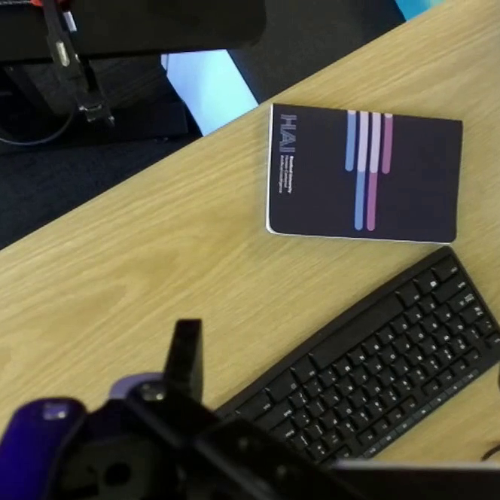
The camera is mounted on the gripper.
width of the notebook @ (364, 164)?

Just about 128 mm.

